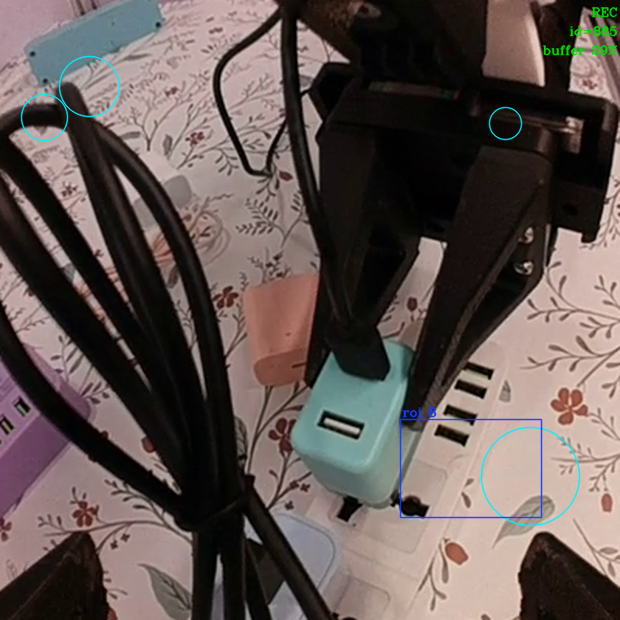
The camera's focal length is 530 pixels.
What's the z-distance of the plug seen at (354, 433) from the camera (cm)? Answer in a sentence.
Relative to the camera, the plug seen at (354, 433) sits at a depth of 14 centimetres.

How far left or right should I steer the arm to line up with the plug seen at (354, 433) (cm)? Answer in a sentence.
The left/right displacement of the plug seen at (354, 433) relative to the tool tip is 1 centimetre to the right.

